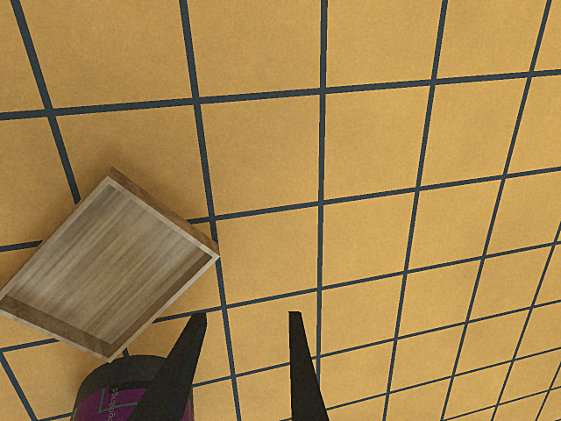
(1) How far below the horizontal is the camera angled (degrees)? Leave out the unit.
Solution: 60
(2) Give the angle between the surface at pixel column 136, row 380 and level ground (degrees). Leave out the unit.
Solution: 89
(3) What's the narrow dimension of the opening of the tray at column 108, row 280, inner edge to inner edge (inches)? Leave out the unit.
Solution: 2
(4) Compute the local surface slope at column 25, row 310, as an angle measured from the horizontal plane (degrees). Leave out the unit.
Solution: 90
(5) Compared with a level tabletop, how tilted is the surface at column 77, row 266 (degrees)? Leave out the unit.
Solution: 0
